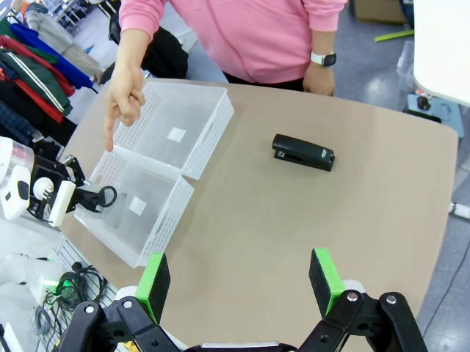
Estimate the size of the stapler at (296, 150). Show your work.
True size ~ 11.7 cm
Opposite edges: (271, 144), (333, 160)
Size in pixels = sqrt((333 - 271)**2 + (160 - 144)**2) = 64 px
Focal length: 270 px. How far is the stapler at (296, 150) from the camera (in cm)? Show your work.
Depth = focal length * true size / size in pixels = 270 * 11.7 / 64 = 49.4 cm
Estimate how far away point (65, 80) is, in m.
1.630
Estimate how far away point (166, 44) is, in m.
1.920
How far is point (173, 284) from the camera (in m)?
0.516
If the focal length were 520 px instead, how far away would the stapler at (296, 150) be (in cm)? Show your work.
Depth = focal length * true size / size in pixels = 520 * 11.7 / 64 = 95.1 cm
